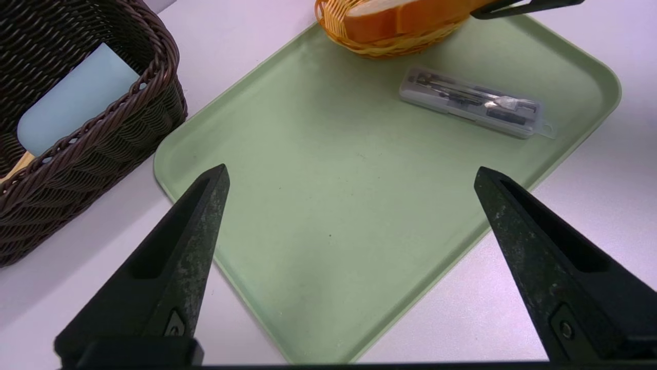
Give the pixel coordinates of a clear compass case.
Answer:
(475, 102)

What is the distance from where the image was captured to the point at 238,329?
275 millimetres

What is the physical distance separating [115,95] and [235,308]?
0.203 metres

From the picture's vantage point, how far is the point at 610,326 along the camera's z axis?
0.063 m

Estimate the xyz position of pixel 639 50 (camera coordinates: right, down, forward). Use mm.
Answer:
(297, -130, 313)

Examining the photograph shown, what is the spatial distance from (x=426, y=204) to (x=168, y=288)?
0.249 meters

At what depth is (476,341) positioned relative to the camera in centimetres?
25.2

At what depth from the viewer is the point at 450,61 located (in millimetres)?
333

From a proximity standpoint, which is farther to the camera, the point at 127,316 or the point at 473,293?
the point at 473,293

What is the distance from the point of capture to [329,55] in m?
0.351

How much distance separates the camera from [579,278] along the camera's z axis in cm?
7.2

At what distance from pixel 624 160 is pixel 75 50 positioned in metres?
0.543

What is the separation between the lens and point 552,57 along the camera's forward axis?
321mm

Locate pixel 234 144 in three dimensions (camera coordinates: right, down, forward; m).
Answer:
(-0.094, -0.043, 0.330)

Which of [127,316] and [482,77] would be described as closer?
[127,316]

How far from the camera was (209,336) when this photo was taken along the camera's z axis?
27.6 cm

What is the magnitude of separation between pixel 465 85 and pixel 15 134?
465 millimetres

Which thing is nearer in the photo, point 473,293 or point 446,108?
point 473,293
